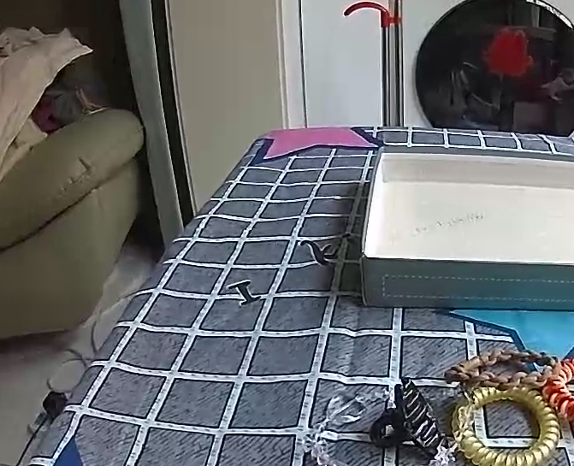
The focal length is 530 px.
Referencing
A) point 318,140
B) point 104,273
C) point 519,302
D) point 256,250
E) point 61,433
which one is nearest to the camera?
point 61,433

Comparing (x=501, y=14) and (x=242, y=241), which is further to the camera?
(x=501, y=14)

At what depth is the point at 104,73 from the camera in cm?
129.6

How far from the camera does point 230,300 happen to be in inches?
14.09

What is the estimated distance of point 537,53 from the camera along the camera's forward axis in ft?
4.149

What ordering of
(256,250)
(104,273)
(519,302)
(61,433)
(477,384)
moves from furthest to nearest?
1. (104,273)
2. (256,250)
3. (519,302)
4. (61,433)
5. (477,384)

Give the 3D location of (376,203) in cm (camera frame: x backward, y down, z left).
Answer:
(-42.1, -2.4, -7.1)

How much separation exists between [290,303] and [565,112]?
1.300m

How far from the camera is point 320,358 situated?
28.5 centimetres

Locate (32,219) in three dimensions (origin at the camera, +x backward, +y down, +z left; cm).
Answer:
(-98.9, -4.6, 51.8)

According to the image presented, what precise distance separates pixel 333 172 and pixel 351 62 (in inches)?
38.44

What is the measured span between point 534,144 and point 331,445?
485 millimetres

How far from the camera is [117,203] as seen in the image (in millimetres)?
1165

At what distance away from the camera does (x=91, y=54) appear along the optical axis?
4.192ft

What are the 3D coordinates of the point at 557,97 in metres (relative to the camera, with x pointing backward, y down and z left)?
(-1.302, -0.406, -0.723)

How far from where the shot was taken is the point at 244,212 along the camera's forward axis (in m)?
0.479

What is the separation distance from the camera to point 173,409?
271 mm

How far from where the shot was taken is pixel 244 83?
1.184 meters

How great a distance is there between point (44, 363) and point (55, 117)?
584 mm

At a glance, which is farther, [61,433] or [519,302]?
[519,302]

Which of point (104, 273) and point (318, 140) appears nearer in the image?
point (318, 140)

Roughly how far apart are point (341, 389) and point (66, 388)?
1041mm

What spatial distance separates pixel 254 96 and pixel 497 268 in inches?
38.86
